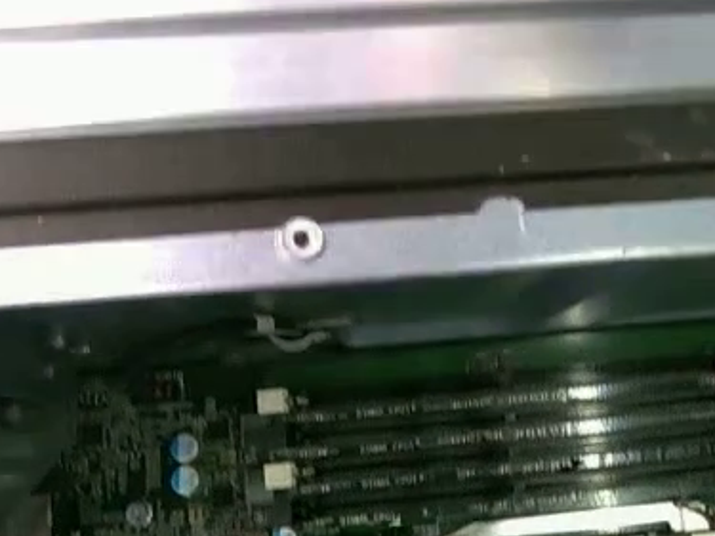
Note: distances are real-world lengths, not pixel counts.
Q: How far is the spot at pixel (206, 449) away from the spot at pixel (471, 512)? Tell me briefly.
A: 3.1 in
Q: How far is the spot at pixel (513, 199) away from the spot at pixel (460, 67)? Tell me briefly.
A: 8.1 in
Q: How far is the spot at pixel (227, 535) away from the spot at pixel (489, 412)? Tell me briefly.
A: 3.3 in
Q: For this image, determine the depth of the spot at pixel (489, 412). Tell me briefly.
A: Depth: 9.0 in.
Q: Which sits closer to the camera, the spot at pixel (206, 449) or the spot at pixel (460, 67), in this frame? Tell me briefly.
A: Going with the spot at pixel (206, 449).
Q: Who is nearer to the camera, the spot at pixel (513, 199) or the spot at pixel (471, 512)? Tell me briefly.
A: The spot at pixel (513, 199).
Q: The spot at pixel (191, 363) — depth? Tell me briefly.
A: The camera is 8.9 in from the spot at pixel (191, 363).
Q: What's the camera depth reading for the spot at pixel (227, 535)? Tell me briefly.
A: The spot at pixel (227, 535) sits about 8.5 in away.
